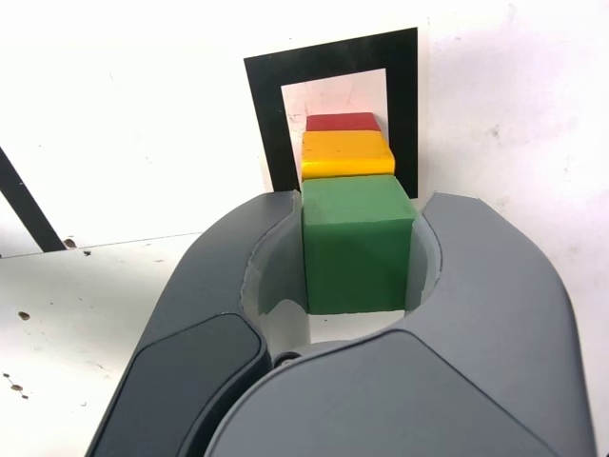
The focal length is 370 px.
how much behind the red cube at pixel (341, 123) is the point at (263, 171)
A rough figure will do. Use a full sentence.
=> Seen from the camera, the point at (263, 171) lies further off than the red cube at pixel (341, 123) by about 0.03 metres.
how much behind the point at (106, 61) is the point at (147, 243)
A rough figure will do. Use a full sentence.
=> Seen from the camera, the point at (147, 243) lies further off than the point at (106, 61) by about 0.07 metres.
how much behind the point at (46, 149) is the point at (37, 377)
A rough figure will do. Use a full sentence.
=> Seen from the camera, the point at (37, 377) lies further off than the point at (46, 149) by about 0.13 metres.
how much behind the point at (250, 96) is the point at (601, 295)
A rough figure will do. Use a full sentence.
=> Seen from the camera, the point at (601, 295) lies further off than the point at (250, 96) by about 0.08 metres.
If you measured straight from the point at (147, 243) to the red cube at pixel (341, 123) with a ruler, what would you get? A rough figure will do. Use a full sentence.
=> The red cube at pixel (341, 123) lies at a distance from the point at (147, 243) of about 0.17 metres.
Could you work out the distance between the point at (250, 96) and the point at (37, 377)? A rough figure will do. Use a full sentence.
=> The point at (37, 377) lies at a distance from the point at (250, 96) of about 0.37 metres.
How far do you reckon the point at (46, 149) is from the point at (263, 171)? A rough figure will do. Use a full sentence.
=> The distance separating the point at (46, 149) and the point at (263, 171) is roughly 0.14 metres.
